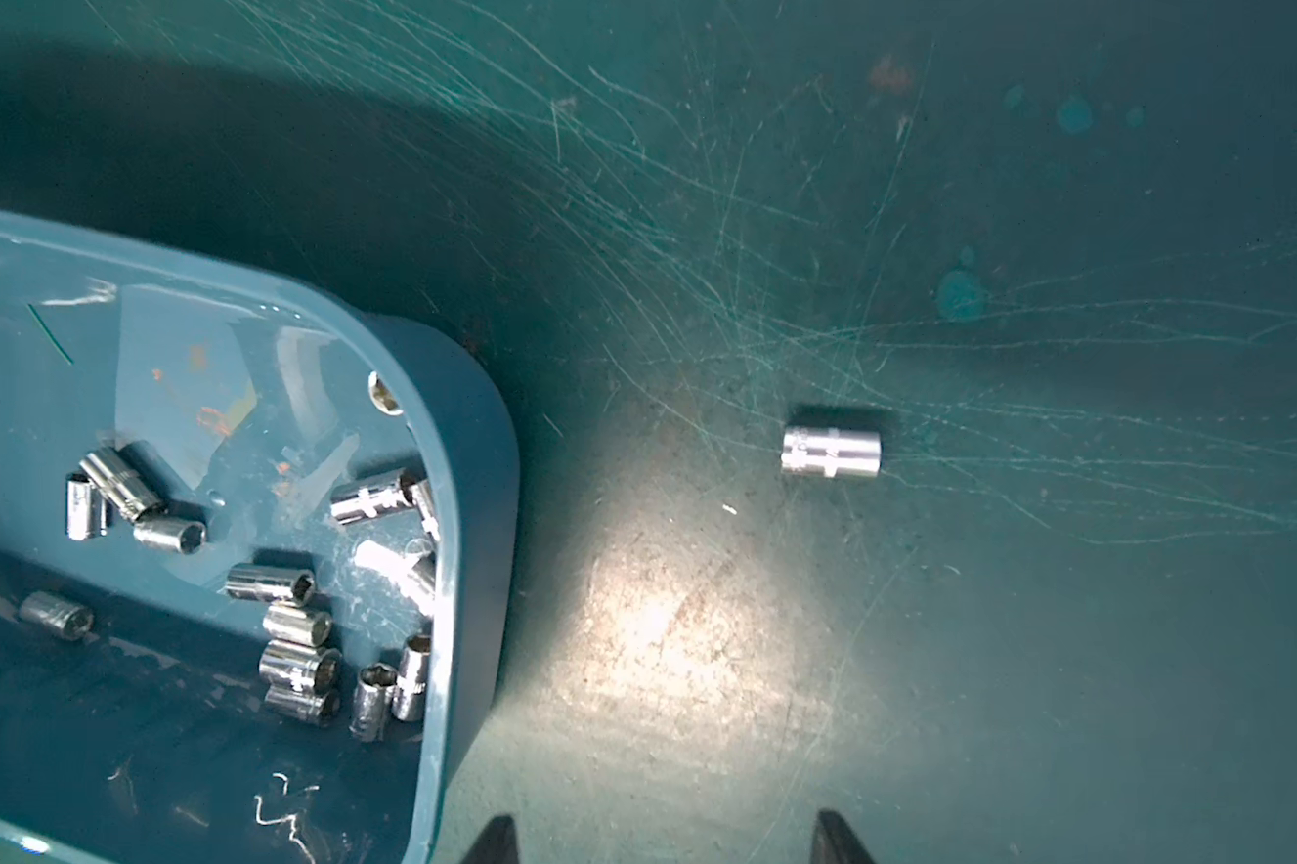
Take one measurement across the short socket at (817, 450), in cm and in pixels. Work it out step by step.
Physical size ≈ 2.6 cm
Opposite edges: (782, 447), (882, 457)
Size in the image = √((882 - 782)² + (457 - 447)²) = 100 px
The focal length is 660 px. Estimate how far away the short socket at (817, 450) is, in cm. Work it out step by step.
Depth = focal length × physical size / size in the image = 660 × 2.6 / 100 = 17.2 cm
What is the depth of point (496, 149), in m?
0.188
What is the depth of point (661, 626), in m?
0.209
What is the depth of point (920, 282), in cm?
17.4
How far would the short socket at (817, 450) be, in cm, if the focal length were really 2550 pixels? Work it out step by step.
Depth = focal length × physical size / size in the image = 2550 × 2.6 / 100 = 66.3 cm
